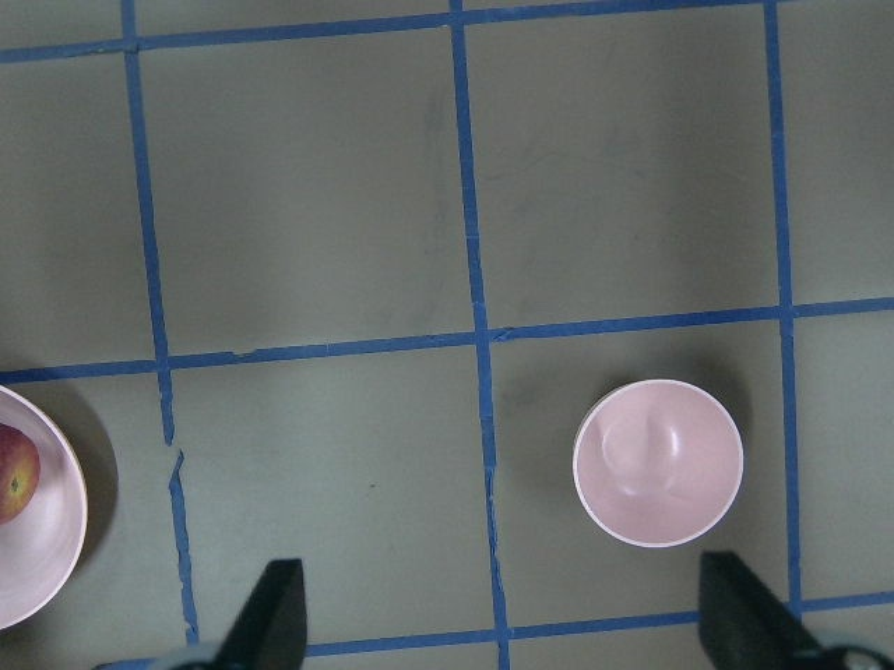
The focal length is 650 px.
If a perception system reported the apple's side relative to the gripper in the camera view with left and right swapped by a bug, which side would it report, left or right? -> right
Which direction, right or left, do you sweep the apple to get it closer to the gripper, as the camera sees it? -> right
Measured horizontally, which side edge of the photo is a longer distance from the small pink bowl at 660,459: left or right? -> left
